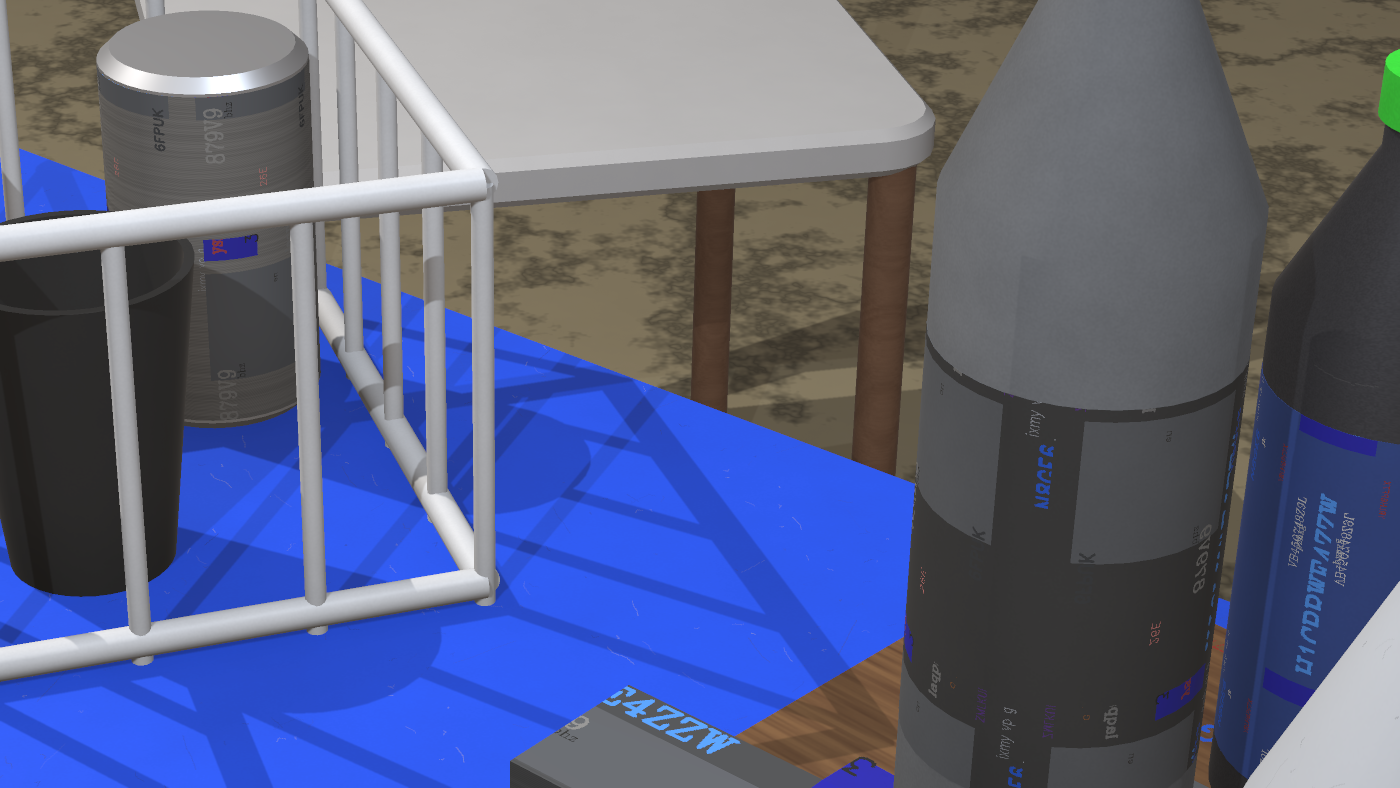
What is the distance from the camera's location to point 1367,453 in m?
0.702

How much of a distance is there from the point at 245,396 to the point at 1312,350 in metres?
0.378

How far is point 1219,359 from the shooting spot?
0.659 meters

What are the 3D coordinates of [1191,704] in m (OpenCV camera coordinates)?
(0.120, 0.076, 0.709)

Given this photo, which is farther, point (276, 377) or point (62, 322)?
point (276, 377)

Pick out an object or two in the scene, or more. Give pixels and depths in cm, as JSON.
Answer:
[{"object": "cup", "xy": [76, 412], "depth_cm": 81.7}]

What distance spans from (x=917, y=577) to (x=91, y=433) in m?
0.254

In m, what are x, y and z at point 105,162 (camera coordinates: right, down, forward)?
(-0.188, -0.073, 0.919)

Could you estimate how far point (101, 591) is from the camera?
33.59 inches

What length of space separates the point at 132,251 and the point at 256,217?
102 mm

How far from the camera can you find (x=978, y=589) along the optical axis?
686 mm

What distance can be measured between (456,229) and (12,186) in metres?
1.684

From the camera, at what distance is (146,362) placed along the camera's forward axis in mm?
820

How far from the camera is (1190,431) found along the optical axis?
0.663 meters

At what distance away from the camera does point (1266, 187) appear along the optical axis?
2.774 metres

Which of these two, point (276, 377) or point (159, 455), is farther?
point (276, 377)

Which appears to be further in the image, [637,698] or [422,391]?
[422,391]

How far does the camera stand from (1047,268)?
25.24 inches
